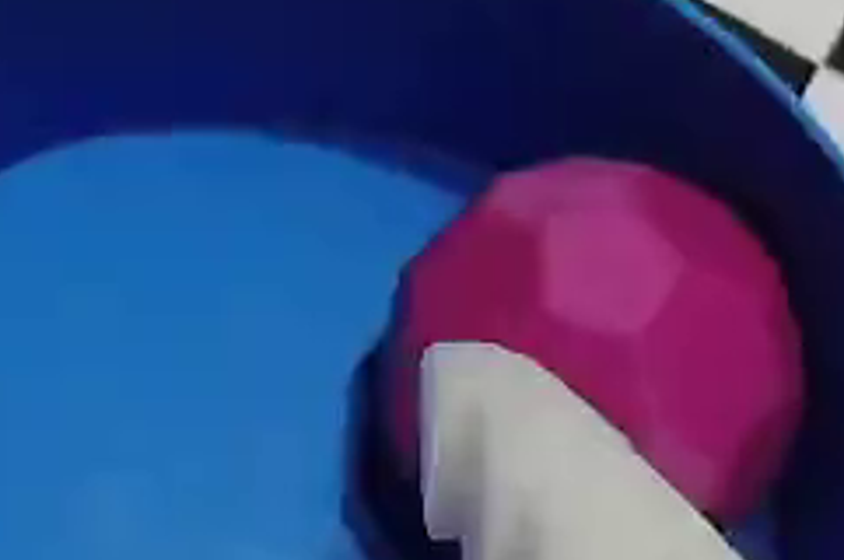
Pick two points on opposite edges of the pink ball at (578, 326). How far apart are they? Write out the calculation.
True span: about 3.3 cm
Opposite edges: (401, 296), (798, 363)
Span in the image = sqrt((798 - 401)^2 + (363 - 296)^2) = 403 px
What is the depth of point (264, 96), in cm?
17.7
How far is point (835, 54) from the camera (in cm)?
18.5
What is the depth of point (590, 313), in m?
0.141
